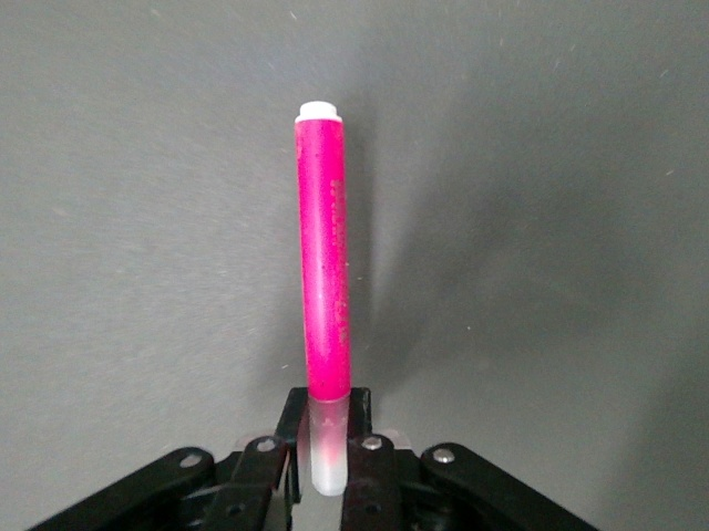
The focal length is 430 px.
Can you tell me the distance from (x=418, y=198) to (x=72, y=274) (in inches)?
5.54

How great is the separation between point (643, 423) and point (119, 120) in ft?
0.829

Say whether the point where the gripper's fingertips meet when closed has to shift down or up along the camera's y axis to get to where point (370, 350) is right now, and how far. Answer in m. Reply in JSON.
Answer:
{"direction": "up", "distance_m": 0.029}

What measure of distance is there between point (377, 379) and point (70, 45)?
0.175 metres

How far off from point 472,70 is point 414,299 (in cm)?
9.3

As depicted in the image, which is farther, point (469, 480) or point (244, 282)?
point (244, 282)

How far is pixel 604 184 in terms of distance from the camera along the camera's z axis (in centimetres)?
17.4

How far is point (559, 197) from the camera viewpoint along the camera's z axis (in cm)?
17.4

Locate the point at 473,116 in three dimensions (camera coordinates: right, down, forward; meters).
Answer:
(0.045, -0.060, 0.168)

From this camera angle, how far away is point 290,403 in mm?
148

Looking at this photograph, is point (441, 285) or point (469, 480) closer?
point (469, 480)

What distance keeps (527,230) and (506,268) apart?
0.057ft

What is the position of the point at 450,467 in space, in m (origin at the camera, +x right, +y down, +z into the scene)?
(0.023, 0.049, 0.106)

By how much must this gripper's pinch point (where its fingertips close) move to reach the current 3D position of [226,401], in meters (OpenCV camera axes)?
(-0.045, -0.008, 0.015)

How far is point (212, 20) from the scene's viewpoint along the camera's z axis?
0.159 meters

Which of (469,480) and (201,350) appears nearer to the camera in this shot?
(469,480)

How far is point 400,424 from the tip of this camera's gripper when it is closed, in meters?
0.035

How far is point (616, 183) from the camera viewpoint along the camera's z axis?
174 mm

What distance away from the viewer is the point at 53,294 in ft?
0.558

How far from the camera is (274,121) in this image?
165 mm

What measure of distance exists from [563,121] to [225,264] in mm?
146

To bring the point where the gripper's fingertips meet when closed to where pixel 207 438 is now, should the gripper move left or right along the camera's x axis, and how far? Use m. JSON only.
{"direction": "left", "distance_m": 0.053}

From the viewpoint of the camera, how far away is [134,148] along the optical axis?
0.164m

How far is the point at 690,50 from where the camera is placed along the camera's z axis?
0.169 m

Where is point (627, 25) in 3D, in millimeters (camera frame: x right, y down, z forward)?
(105, -96, 166)
